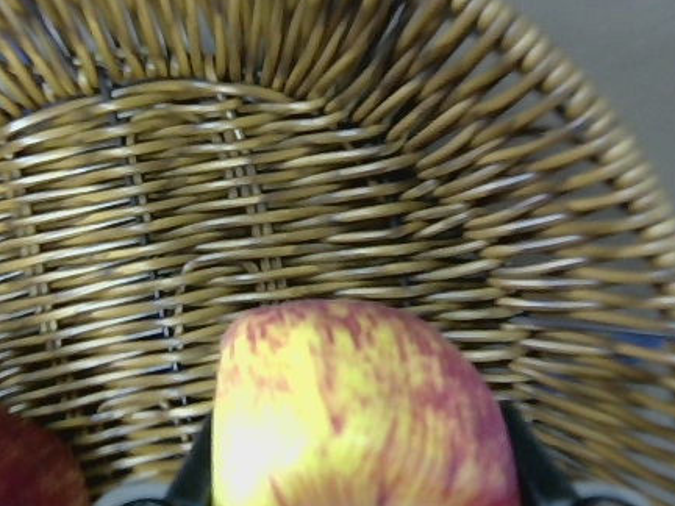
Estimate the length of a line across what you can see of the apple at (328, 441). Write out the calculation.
Actual size ≈ 5.1 cm
Edge pixels: (213, 441), (508, 441)
Size in pixels = 508 − 213 = 295 px
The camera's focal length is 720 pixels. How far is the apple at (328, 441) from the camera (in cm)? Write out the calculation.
Distance = focal length × actual size ÷ size in pixels = 720 × 5.1 ÷ 295 = 12.4 cm
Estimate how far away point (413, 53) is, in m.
0.181
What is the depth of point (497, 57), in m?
0.173
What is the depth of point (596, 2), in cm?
20.1
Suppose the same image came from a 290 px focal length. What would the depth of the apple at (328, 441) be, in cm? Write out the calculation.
Distance = focal length × actual size ÷ size in pixels = 290 × 5.1 ÷ 295 = 5.0 cm
